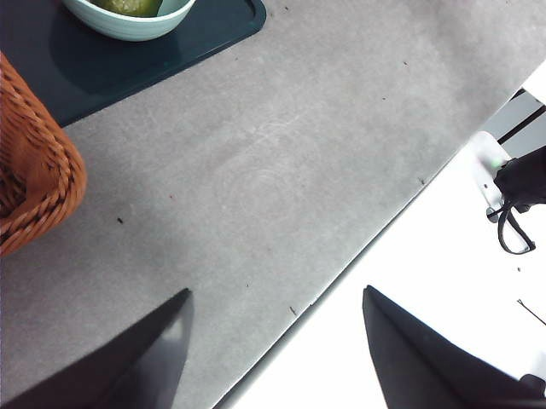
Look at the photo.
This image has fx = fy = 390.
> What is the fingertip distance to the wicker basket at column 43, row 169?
202 mm
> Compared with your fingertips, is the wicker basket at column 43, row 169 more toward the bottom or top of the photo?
top
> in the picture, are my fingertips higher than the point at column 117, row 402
yes
